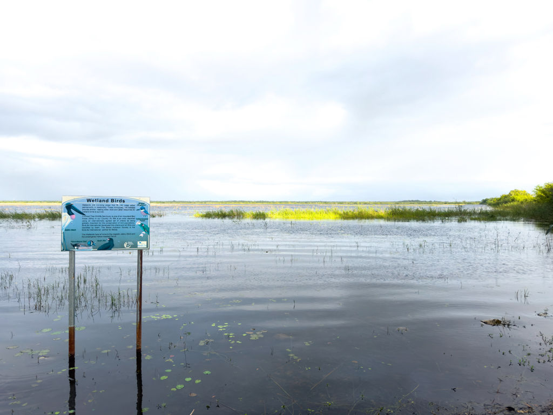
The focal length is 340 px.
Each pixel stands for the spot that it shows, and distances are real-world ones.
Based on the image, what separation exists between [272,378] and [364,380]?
137cm

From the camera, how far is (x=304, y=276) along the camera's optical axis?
491 inches

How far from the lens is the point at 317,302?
9.20m

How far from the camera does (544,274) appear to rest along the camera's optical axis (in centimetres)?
1253

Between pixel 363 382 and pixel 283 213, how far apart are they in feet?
149

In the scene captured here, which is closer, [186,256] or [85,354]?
[85,354]

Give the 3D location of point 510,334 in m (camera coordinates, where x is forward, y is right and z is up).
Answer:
(6.80, 4.72, -2.57)

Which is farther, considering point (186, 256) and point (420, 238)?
point (420, 238)

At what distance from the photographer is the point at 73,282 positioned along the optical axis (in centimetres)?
555

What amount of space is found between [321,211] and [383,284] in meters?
39.2

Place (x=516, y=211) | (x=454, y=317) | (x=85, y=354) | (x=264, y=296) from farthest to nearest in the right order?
(x=516, y=211), (x=264, y=296), (x=454, y=317), (x=85, y=354)

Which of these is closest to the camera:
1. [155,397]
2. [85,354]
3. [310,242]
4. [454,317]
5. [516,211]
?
[155,397]

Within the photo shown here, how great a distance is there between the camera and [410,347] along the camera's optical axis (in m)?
6.26

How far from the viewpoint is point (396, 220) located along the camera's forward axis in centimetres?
4278

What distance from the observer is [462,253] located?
57.5 feet

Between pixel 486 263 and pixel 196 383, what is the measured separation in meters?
14.1

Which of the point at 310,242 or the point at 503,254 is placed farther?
the point at 310,242

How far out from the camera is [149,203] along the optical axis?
5.75 m

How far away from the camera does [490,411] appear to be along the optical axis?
13.9 feet

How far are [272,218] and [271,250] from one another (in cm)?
2914

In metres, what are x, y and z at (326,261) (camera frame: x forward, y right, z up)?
(15.41, 2.28, -2.46)

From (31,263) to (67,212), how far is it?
11.9 m

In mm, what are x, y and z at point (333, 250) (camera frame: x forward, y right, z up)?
(18453, 3119, -2380)
